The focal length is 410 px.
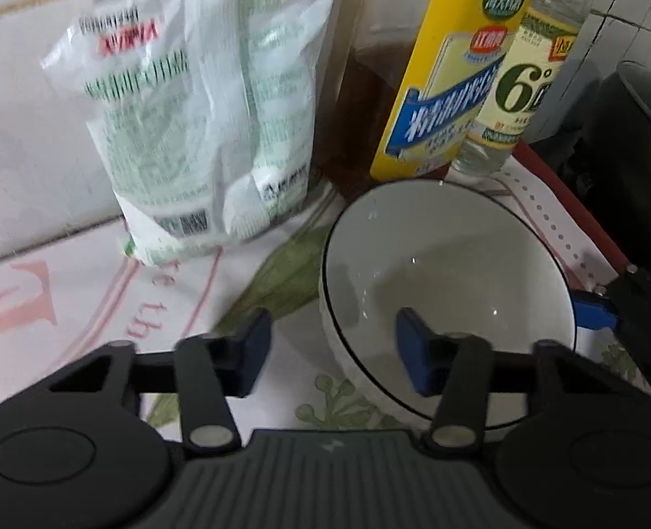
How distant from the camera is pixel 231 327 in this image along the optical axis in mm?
190

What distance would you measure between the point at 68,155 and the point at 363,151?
157 mm

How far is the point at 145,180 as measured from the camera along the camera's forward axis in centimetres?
14.5

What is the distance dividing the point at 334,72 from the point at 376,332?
13.5 centimetres

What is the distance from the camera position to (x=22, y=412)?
0.059 m

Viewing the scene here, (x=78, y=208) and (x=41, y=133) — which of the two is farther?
(x=78, y=208)

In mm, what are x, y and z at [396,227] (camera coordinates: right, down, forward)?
(33, -17, 188)

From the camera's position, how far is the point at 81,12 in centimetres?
11.8

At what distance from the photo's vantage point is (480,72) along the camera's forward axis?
0.182m

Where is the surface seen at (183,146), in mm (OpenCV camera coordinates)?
(-55, -44, 148)

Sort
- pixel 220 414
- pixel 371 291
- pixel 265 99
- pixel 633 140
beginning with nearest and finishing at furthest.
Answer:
1. pixel 220 414
2. pixel 265 99
3. pixel 371 291
4. pixel 633 140

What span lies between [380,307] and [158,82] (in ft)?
0.436

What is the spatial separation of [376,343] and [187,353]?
10.6cm

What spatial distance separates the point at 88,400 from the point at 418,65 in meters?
0.174

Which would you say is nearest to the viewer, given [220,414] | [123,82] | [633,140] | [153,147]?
[220,414]

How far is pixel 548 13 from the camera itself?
0.182 metres

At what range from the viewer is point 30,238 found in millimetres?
189

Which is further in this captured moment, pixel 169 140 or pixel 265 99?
pixel 265 99

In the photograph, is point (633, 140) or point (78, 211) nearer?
point (78, 211)

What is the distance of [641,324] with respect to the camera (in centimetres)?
15.6

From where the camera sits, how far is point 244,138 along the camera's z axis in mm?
168

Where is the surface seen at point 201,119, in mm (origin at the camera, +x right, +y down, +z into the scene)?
(-48, -55, 147)

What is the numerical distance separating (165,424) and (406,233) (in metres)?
0.140
